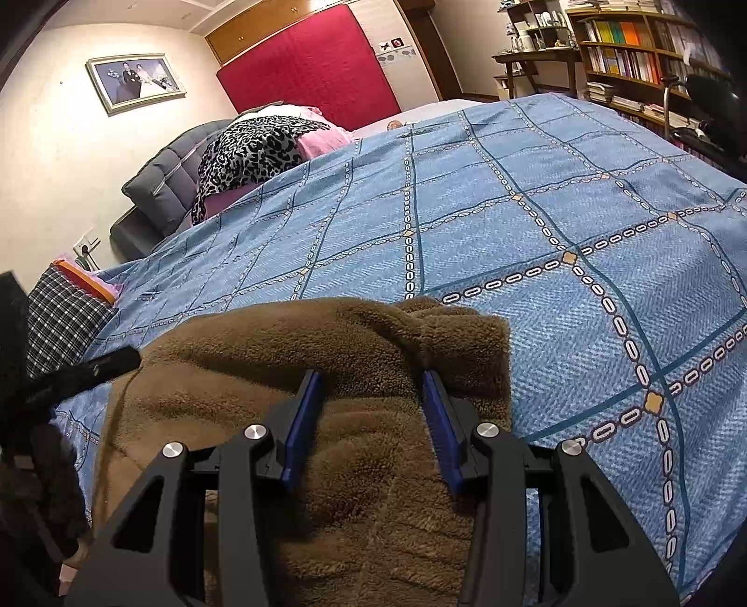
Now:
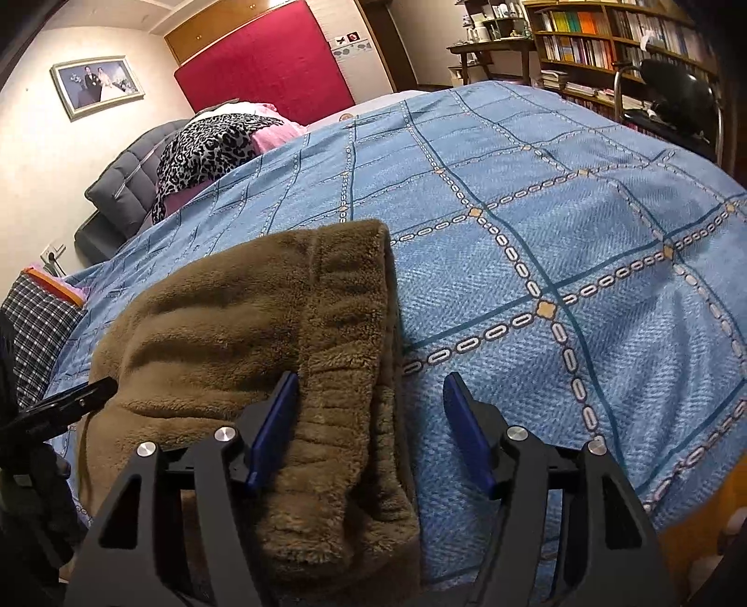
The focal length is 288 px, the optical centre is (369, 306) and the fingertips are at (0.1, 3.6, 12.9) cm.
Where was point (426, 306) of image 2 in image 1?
[527, 392]
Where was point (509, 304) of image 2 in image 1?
[618, 396]
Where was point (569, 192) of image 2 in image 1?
[665, 243]
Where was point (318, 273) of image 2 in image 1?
[422, 366]
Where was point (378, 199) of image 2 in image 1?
[450, 225]
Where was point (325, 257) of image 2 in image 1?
[431, 350]
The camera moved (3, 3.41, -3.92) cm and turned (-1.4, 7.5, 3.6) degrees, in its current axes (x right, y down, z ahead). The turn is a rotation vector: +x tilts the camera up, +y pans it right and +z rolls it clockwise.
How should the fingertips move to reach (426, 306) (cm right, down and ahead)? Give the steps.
In image 1: (527, 392)
Lens distortion: too large to triangulate
Depth by eye ≈ 17.0 cm
Right of the camera = (x - centre x) * depth / focal length = (426 - 369) * 17.0 / 288 = 3.4 cm
Down from the camera = (y - centre y) * depth / focal length = (306 - 306) * 17.0 / 288 = 0.0 cm
Offset = (right, down, depth) - fingertips = (3.4, 0.0, 17.0) - (0.1, 3.6, 12.9) = (3.3, -3.6, 4.1) cm
Is that point where the fingertips would close? no
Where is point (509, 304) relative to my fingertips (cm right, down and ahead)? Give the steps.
In image 1: (618, 396)
Lens distortion: too large to triangulate
Depth by eye ≈ 14.8 cm
Right of the camera ≈ 7.8 cm
Down from the camera ≈ -0.1 cm
Offset = (right, down, depth) - fingertips = (7.8, -0.1, 14.8) - (0.1, 3.6, 12.9) = (7.7, -3.7, 1.9) cm
Is that point where the fingertips would close? no
